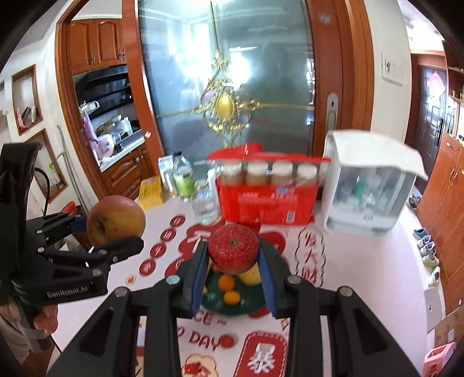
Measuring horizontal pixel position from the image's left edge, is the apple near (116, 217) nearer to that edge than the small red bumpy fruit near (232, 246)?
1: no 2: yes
2: yes
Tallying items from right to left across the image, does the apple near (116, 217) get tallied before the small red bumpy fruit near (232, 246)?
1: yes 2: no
2: no
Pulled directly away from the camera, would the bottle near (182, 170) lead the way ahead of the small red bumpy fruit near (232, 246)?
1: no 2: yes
2: yes
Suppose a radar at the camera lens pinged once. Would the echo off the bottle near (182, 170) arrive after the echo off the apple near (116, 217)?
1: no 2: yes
2: yes
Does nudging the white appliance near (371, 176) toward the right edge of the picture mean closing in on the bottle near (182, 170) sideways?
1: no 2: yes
1: no
